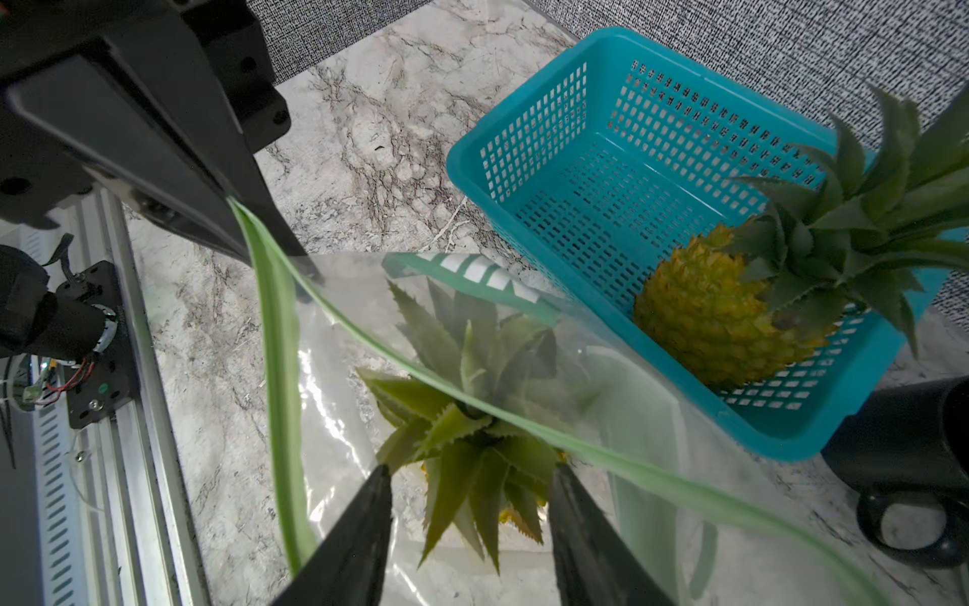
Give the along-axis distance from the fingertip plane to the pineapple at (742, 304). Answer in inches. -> 5.1 in
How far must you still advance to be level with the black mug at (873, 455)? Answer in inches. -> 4.8 in
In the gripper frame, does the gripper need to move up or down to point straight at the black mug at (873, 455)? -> Down
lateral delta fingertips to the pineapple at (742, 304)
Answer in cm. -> Right by 17.0 cm
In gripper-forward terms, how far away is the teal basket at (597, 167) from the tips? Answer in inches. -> 15.9 in
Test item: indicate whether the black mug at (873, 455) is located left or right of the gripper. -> Right
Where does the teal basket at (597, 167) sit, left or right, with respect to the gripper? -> Right
